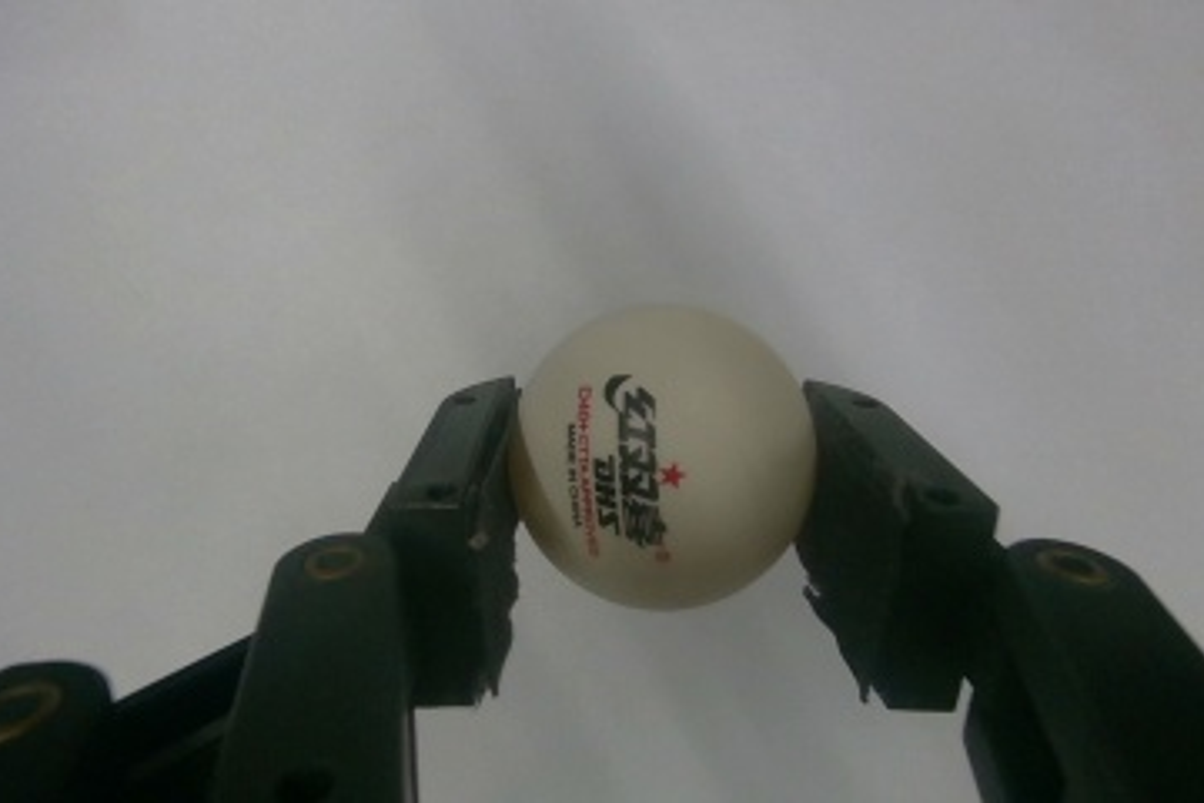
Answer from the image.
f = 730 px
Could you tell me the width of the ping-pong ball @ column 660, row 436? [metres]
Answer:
0.037
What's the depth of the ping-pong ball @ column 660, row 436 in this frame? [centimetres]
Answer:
8.0
